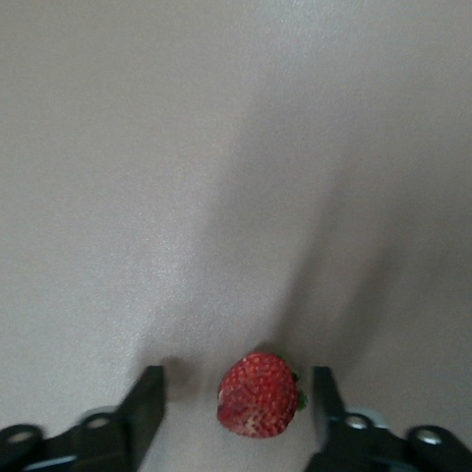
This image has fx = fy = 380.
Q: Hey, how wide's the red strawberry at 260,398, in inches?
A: My estimate is 1.2 inches.
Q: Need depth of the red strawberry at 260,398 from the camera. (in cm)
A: Approximately 14.6 centimetres.
